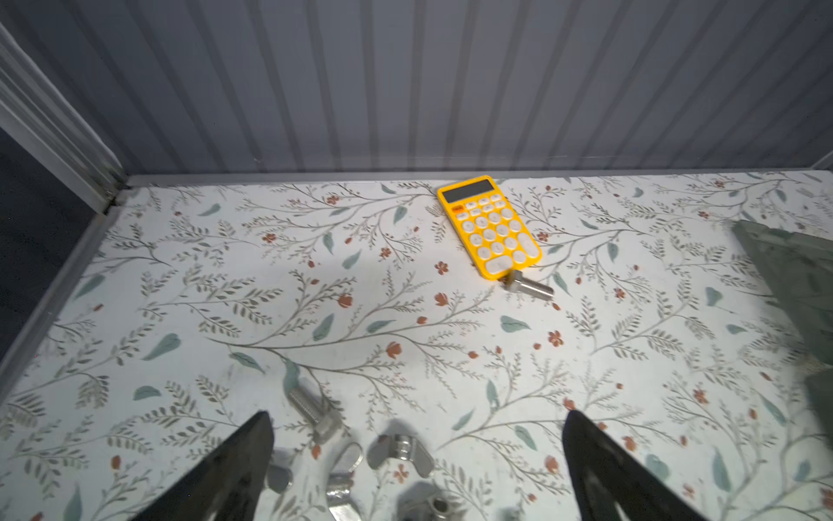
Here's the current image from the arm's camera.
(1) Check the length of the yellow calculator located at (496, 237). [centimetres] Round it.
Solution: 14 centimetres.
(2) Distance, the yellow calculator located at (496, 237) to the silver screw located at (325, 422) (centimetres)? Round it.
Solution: Roughly 26 centimetres.
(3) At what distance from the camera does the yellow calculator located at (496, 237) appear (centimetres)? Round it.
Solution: I'd estimate 37 centimetres.
